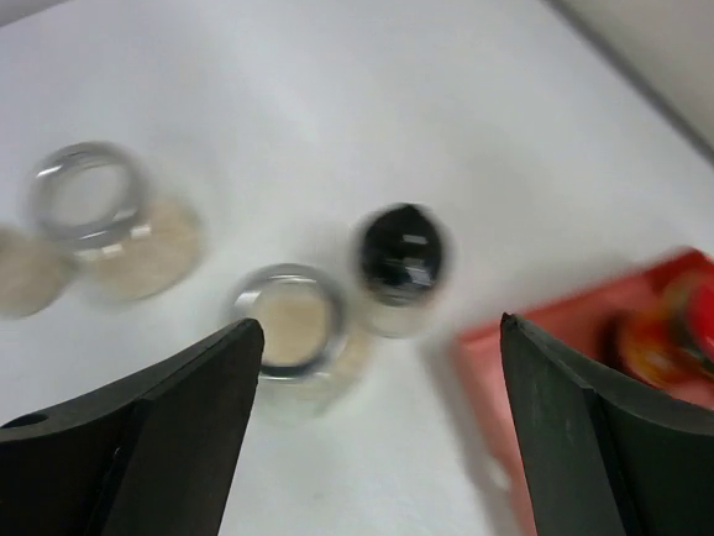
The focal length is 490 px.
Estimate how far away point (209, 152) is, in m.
0.426
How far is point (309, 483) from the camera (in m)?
0.338
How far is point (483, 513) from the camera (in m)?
0.337
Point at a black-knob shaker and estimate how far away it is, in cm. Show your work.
Pixel: (400, 264)
Edge pixels: (356, 271), (445, 271)
Size in pixels = 445 - 356 = 89 px
Real size ≈ 5.3 cm
Distance from the camera = focal length · real size / size in pixels = 490 · 5.3 / 89 = 29.2 cm
